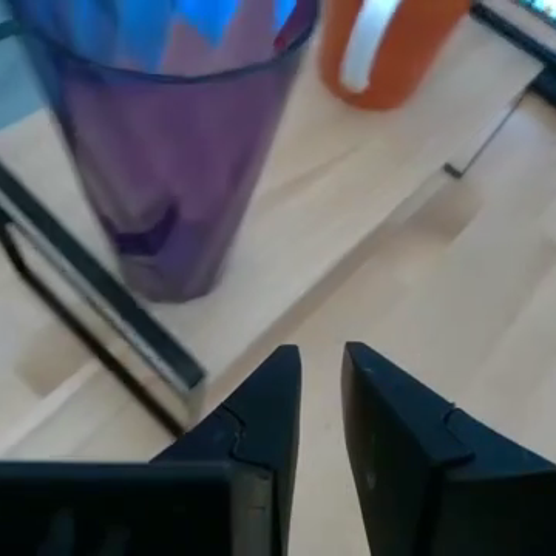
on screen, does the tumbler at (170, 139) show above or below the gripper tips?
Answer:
above
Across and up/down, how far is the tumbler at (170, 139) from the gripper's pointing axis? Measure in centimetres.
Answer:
left 4.2 cm; up 4.5 cm
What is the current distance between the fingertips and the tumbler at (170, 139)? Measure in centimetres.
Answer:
8.4 cm
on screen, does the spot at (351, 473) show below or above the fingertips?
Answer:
below
